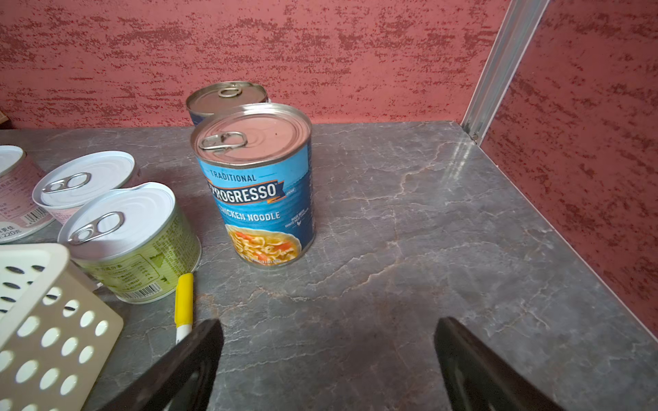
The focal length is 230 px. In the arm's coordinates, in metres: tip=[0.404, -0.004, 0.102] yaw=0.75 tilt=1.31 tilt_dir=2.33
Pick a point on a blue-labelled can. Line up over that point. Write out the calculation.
Blue-labelled can: at (252, 141)
Going straight down, the gripper lands at: (328, 391)
Error right in the image ~ -0.053 m
Error up in the image ~ 0.109 m
Image right, in the arm's axes = (cos(yaw), sin(yaw)) = (cos(0.75), sin(0.75)) = (0.732, 0.682)
Image up, in the arm's axes = (-sin(yaw), cos(yaw)) = (-0.682, 0.732)
Move = error right * image right + error up * image up = -0.053 * (0.732, 0.682) + 0.109 * (-0.682, 0.732) = (-0.113, 0.044) m
New position = tip + move = (0.404, -0.004) + (-0.113, 0.044) = (0.291, 0.040) m
Length of the move = sqrt((-0.113)**2 + 0.044**2) = 0.121 m
Lined up before the move (within 0.02 m)? 0.121 >= 0.02, so no
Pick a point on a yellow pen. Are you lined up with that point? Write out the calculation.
Yellow pen: at (186, 280)
Going straight down, the gripper lands at: (328, 391)
Error right in the image ~ -0.123 m
Error up in the image ~ 0.068 m
Image right, in the arm's axes = (cos(yaw), sin(yaw)) = (cos(0.75), sin(0.75)) = (0.732, 0.682)
Image up, in the arm's axes = (-sin(yaw), cos(yaw)) = (-0.682, 0.732)
Move = error right * image right + error up * image up = -0.123 * (0.732, 0.682) + 0.068 * (-0.682, 0.732) = (-0.136, -0.034) m
New position = tip + move = (0.404, -0.004) + (-0.136, -0.034) = (0.268, -0.038) m
Length of the move = sqrt((-0.136)**2 + (-0.034)**2) = 0.140 m
Lined up (within 0.02 m)? 0.140 >= 0.02, so no
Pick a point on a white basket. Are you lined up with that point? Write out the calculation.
White basket: at (60, 328)
Going straight down, the gripper lands at: (328, 391)
Error right in the image ~ -0.158 m
Error up in the image ~ 0.016 m
Image right, in the arm's axes = (cos(yaw), sin(yaw)) = (cos(0.75), sin(0.75)) = (0.732, 0.682)
Image up, in the arm's axes = (-sin(yaw), cos(yaw)) = (-0.682, 0.732)
Move = error right * image right + error up * image up = -0.158 * (0.732, 0.682) + 0.016 * (-0.682, 0.732) = (-0.127, -0.096) m
New position = tip + move = (0.404, -0.004) + (-0.127, -0.096) = (0.277, -0.100) m
Length of the move = sqrt((-0.127)**2 + (-0.096)**2) = 0.159 m
Lined up (within 0.02 m)? 0.159 >= 0.02, so no
